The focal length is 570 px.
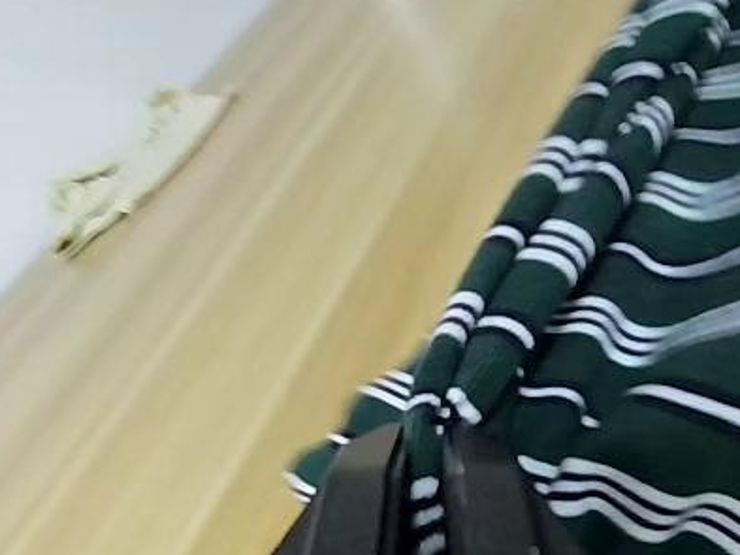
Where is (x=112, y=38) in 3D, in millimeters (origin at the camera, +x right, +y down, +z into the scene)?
(-285, -260, 711)

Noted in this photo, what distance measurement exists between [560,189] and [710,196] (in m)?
0.04

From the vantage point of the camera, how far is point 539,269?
0.15 metres

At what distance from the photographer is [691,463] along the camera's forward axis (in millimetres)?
89

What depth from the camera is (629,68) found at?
0.20 m

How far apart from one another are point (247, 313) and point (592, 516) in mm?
220

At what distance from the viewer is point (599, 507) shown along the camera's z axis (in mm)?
95

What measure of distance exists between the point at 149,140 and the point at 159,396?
44.7cm

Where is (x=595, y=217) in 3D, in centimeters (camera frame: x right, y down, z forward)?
(6.1, -1.6, 15.5)

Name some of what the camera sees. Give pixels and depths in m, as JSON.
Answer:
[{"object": "small pale crumpled scrap", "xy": [140, 164], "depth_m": 0.628}]

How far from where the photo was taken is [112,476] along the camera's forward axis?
10.08 inches

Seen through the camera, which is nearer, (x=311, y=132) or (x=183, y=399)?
(x=183, y=399)

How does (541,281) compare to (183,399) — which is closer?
(541,281)

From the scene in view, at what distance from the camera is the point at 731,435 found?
8.8cm

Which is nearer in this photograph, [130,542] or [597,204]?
[597,204]

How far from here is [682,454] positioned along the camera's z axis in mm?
91

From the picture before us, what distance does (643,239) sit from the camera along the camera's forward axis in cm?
14.7

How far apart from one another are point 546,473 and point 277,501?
0.10 metres
